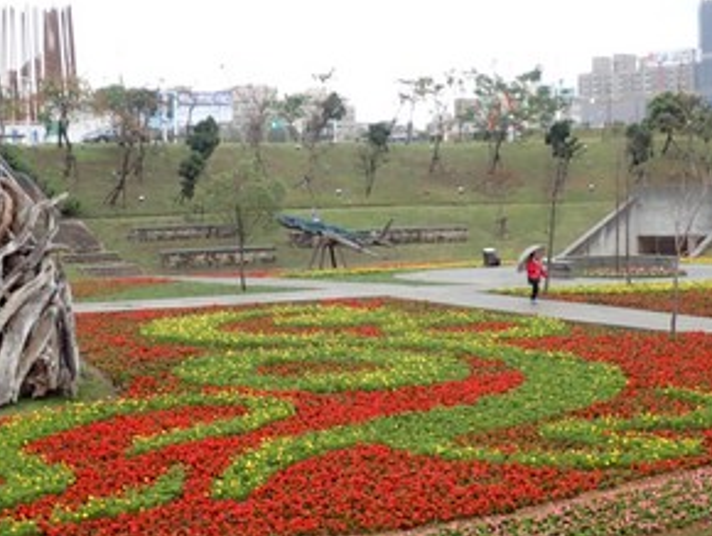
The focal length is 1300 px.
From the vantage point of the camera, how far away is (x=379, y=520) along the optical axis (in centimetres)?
1210

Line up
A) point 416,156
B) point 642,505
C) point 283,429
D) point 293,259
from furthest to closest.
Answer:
1. point 416,156
2. point 293,259
3. point 283,429
4. point 642,505

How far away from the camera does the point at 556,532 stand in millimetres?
11780

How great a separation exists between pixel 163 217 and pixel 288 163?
14.8 m

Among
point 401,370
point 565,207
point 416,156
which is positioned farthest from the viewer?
point 416,156

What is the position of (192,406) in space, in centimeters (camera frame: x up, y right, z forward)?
(-185, -219, 1760)

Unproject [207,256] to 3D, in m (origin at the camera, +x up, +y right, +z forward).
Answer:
(0.39, -5.21, 45.60)

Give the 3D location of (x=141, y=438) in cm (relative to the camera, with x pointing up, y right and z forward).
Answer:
(-199, -252, 1538)

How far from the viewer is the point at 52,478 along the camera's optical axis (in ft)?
44.6

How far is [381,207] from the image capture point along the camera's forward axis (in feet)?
194

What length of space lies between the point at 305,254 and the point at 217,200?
10.7 metres

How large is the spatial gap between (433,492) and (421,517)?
29.4 inches

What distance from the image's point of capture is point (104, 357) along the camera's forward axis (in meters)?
21.9

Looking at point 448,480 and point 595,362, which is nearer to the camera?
point 448,480

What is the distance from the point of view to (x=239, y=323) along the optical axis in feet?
87.2

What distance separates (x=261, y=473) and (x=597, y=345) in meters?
10.3

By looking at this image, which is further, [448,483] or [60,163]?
[60,163]

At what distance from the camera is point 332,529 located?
11.9m

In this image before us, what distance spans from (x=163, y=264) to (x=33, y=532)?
33801 mm

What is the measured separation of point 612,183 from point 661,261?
88.5ft

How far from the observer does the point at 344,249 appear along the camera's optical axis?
50.7m

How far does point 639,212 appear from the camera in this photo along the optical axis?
5781cm

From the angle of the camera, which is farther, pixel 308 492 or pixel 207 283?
pixel 207 283
